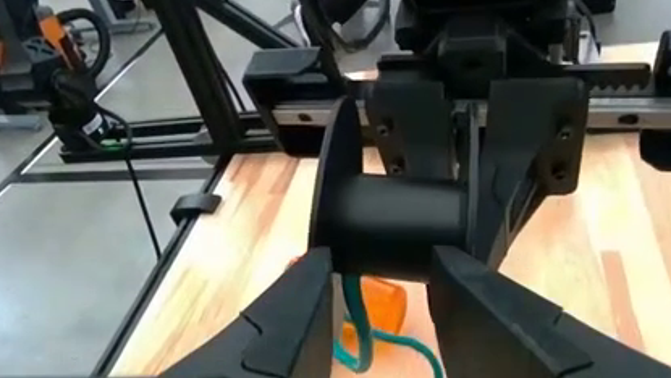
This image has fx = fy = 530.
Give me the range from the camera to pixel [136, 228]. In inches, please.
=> 74.3 inches.
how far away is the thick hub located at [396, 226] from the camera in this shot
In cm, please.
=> 12.7 centimetres.
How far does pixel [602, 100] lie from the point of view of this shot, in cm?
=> 17.9 centimetres.
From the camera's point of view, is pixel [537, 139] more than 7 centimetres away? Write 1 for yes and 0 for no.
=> 1
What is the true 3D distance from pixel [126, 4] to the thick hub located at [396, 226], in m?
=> 3.955 metres.
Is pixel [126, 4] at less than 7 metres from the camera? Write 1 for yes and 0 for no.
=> 1
